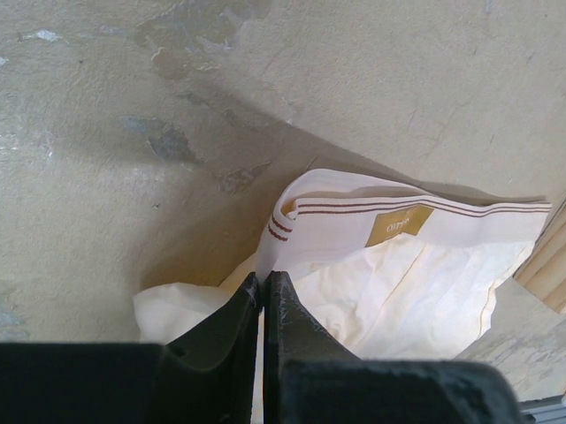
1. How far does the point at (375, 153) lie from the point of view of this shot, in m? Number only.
0.218
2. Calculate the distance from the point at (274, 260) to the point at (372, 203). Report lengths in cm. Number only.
7.0
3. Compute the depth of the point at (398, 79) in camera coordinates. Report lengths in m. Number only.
0.199
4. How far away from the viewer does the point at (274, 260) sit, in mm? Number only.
206
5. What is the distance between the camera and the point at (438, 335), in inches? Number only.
12.8
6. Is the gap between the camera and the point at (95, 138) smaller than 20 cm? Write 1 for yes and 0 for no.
1
